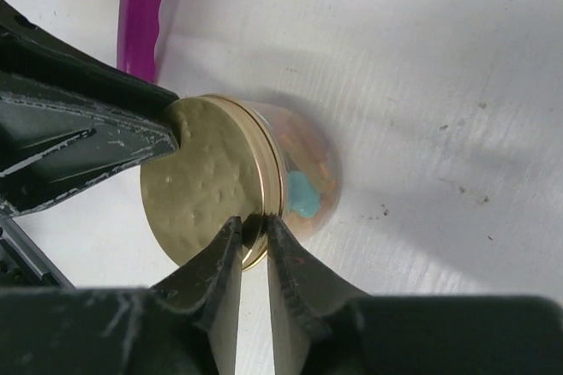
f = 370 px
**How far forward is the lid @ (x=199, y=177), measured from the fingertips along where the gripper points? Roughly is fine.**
About 2 cm

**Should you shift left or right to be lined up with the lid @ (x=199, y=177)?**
Left

